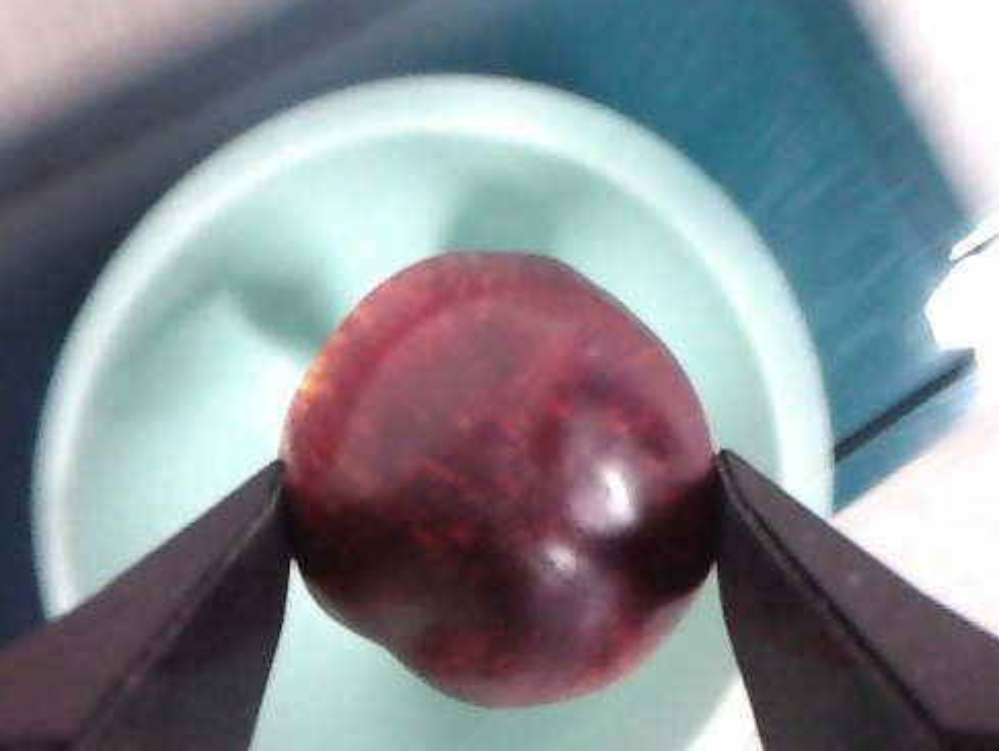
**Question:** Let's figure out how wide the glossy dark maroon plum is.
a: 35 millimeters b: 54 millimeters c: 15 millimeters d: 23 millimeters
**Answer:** b: 54 millimeters

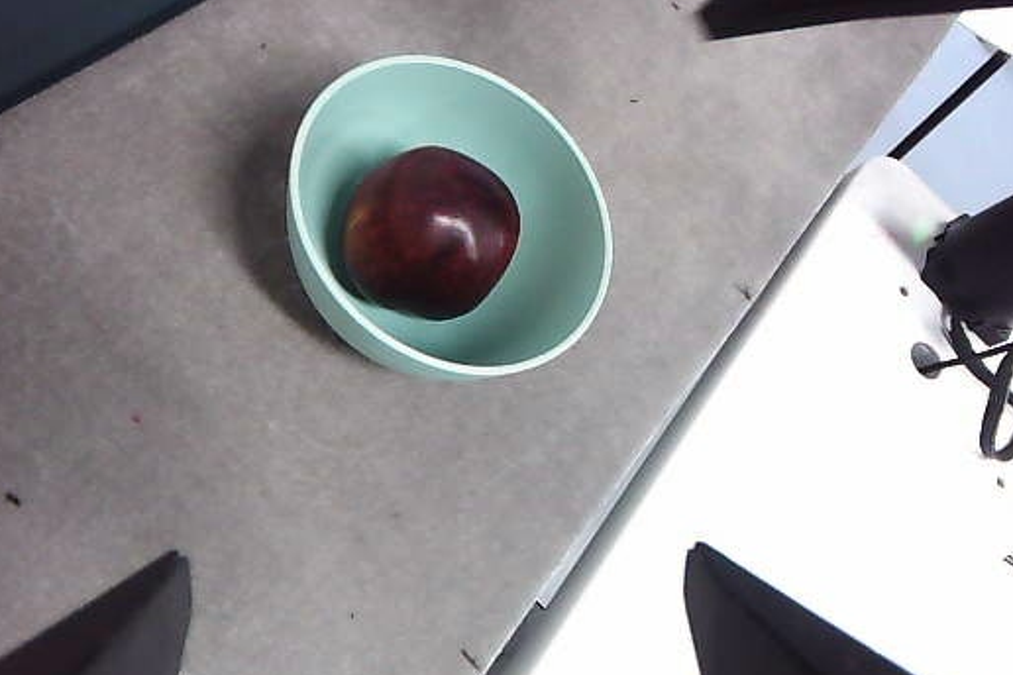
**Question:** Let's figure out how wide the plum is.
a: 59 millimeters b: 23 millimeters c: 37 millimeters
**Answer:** a: 59 millimeters

